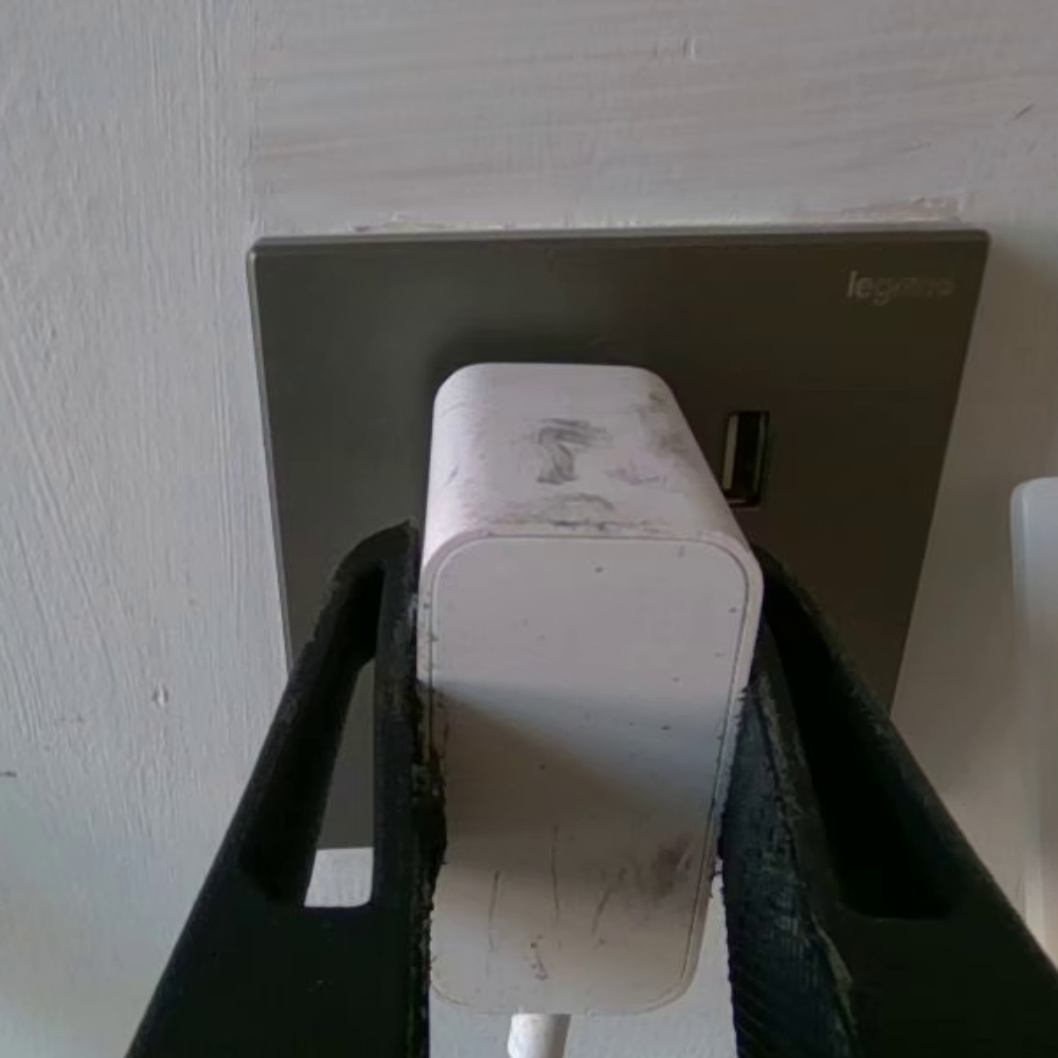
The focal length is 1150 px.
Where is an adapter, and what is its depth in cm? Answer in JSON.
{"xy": [587, 673], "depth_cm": 10.4}
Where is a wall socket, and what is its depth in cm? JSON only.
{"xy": [849, 427], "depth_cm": 14.3}
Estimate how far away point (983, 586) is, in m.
0.16
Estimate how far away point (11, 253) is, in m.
0.14
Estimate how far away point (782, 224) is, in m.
0.14
